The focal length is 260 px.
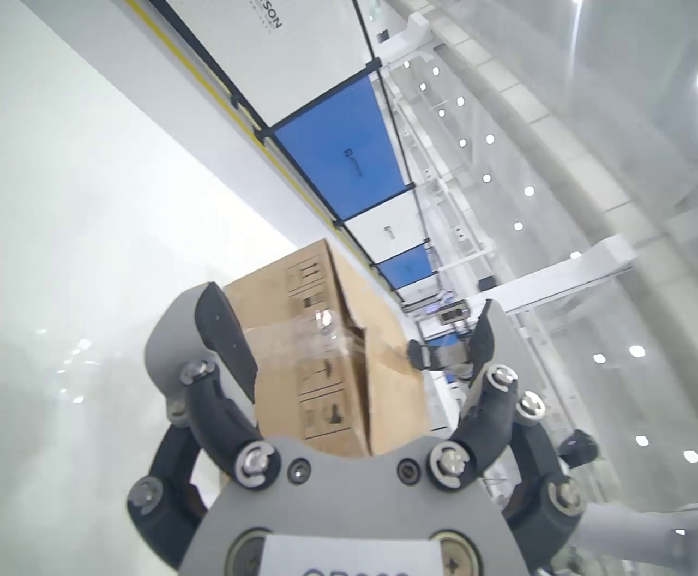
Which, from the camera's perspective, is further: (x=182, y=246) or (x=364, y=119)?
(x=364, y=119)

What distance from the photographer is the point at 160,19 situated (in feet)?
4.76

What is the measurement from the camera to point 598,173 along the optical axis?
535.0 centimetres

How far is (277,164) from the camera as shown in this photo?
2.46 metres

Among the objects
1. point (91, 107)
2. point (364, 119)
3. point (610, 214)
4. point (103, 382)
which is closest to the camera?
point (103, 382)

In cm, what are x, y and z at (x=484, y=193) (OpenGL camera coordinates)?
(362.2, 266.5, -725.5)

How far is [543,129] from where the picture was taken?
5.48m

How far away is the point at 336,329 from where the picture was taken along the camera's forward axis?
0.26 m

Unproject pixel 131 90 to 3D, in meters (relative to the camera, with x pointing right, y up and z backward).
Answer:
(-1.034, 0.907, -1.104)

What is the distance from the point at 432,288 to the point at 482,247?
2166 mm

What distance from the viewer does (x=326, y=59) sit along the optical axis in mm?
1855

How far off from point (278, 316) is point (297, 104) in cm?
240.1

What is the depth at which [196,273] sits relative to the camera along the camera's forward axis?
321 mm

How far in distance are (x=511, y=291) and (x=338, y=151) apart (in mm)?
5292

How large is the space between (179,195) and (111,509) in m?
0.34

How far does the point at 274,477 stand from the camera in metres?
0.06

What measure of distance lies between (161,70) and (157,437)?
1.98 m

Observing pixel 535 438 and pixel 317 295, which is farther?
pixel 317 295

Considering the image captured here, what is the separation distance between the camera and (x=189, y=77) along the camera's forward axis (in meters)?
1.57

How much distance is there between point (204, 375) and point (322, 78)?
8.278ft

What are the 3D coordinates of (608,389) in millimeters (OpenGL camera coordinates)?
(5959, -2397, -5719)

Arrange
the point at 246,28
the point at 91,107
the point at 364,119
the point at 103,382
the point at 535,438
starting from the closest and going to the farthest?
the point at 535,438
the point at 103,382
the point at 91,107
the point at 246,28
the point at 364,119

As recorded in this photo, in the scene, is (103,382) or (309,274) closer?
(103,382)
